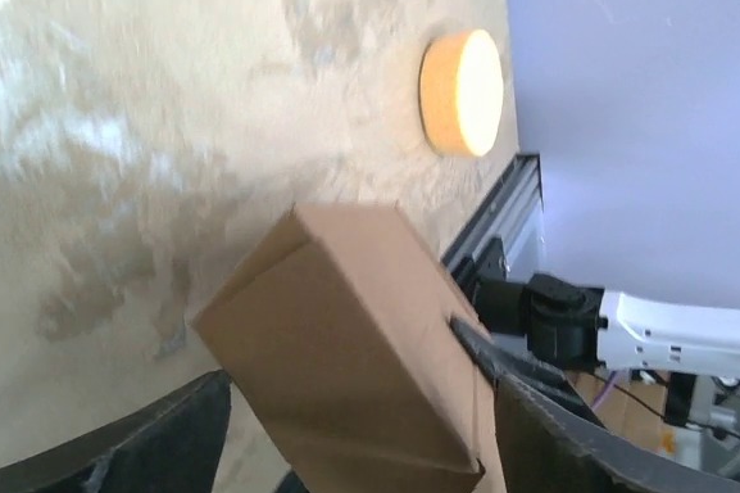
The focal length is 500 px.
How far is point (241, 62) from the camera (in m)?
0.271
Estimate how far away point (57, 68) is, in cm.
19.5
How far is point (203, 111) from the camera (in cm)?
25.4
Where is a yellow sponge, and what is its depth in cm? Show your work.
Location: (462, 81)
Endpoints: (461, 32), (461, 154)
Span in the image = 154 - 32 = 122 px
True span: about 10.2 cm
Depth = focal length * true span / span in the image = 500 * 10.2 / 122 = 41.8 cm
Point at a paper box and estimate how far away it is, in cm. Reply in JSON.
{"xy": [328, 328], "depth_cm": 15.1}
